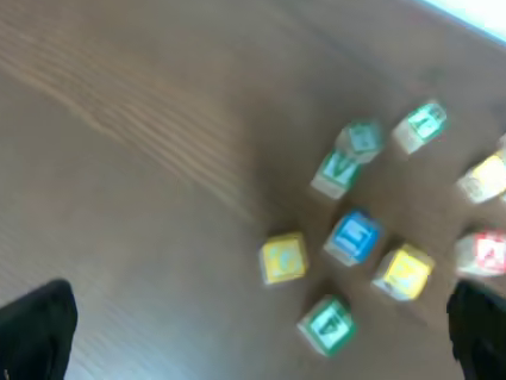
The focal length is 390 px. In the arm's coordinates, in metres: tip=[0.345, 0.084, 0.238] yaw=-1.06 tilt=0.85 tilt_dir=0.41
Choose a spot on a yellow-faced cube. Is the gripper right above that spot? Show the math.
Yellow-faced cube: at (281, 254)
Spot straight below the gripper: (223, 317)
Error right in the picture ≈ 0.045 m
Error up in the picture ≈ 0.049 m
Picture right, in the arm's axes = (cos(yaw), sin(yaw)) = (cos(-1.06), sin(-1.06)) = (0.489, -0.872)
Picture up, in the arm's axes = (-sin(yaw), cos(yaw)) = (0.872, 0.489)
Move = error right × picture right + error up × picture up = 0.045 × (0.489, -0.872) + 0.049 × (0.872, 0.489) = (0.065, -0.015) m
Goal = tip + move = (0.345, 0.084) + (0.065, -0.015) = (0.410, 0.069) m
Distance to move = √(0.065² + (-0.015)²) = 0.067 m
Lined up (within 0.02 m)? 0.067 ≥ 0.02, so no
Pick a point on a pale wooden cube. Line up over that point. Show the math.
Pale wooden cube: at (336, 175)
Spot straight below the gripper: (223, 317)
Error right in the picture ≈ 0.095 m
Error up in the picture ≈ 0.120 m
Picture right, in the arm's axes = (cos(yaw), sin(yaw)) = (cos(-1.06), sin(-1.06)) = (0.489, -0.872)
Picture up, in the arm's axes = (-sin(yaw), cos(yaw)) = (0.872, 0.489)
Move = error right × picture right + error up × picture up = 0.095 × (0.489, -0.872) + 0.120 × (0.872, 0.489) = (0.151, -0.024) m
Goal = tip + move = (0.345, 0.084) + (0.151, -0.024) = (0.496, 0.060) m
Distance to move = √(0.151² + (-0.024)²) = 0.153 m
Already lined up (within 0.02 m)? 0.153 ≥ 0.02, so no
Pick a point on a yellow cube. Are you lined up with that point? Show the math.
Yellow cube: at (405, 271)
Spot straight below the gripper: (223, 317)
Error right in the picture ≈ 0.148 m
Error up in the picture ≈ 0.037 m
Picture right, in the arm's axes = (cos(yaw), sin(yaw)) = (cos(-1.06), sin(-1.06)) = (0.489, -0.872)
Picture up, in the arm's axes = (-sin(yaw), cos(yaw)) = (0.872, 0.489)
Move = error right × picture right + error up × picture up = 0.148 × (0.489, -0.872) + 0.037 × (0.872, 0.489) = (0.105, -0.111) m
Goal = tip + move = (0.345, 0.084) + (0.105, -0.111) = (0.450, -0.027) m
Distance to move = √(0.105² + (-0.111)²) = 0.153 m
Lined up (within 0.02 m)? 0.153 ≥ 0.02, so no
